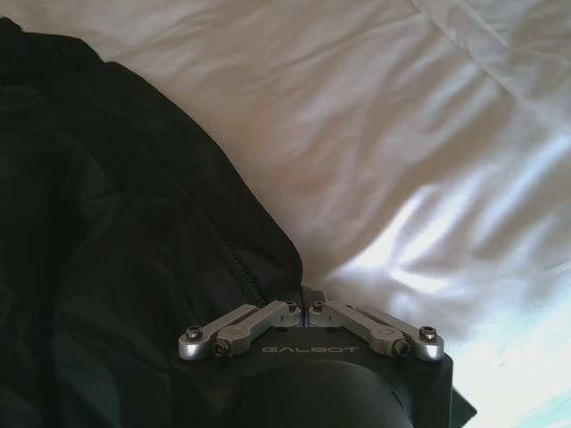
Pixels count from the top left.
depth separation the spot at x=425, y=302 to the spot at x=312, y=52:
7 inches.
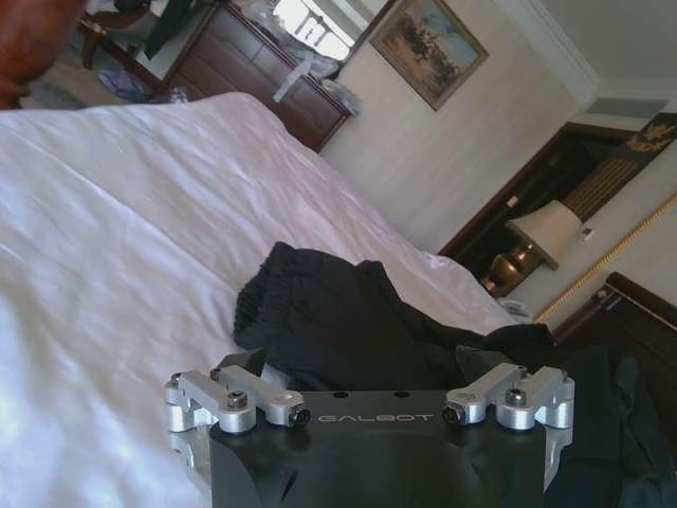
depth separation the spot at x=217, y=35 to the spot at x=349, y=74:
24 inches.
